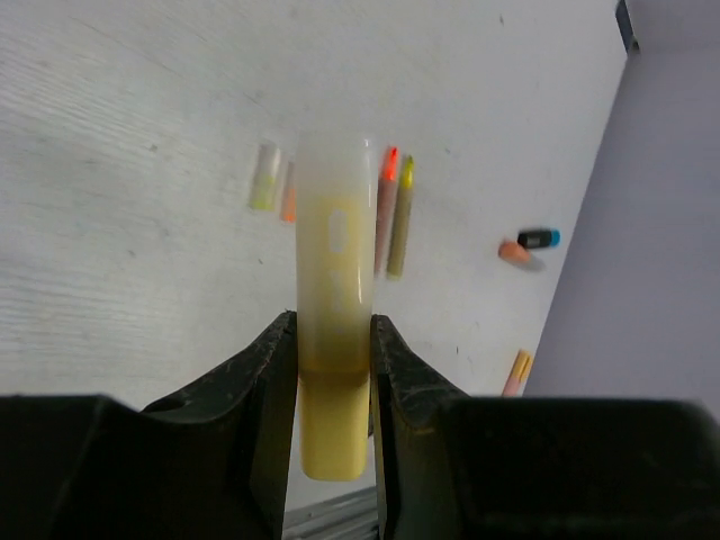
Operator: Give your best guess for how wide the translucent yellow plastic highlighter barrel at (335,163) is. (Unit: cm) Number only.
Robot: 2.2
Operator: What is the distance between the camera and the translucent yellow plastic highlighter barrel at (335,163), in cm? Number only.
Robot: 12.3
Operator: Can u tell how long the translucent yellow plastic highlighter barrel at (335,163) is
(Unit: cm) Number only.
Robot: 11.3
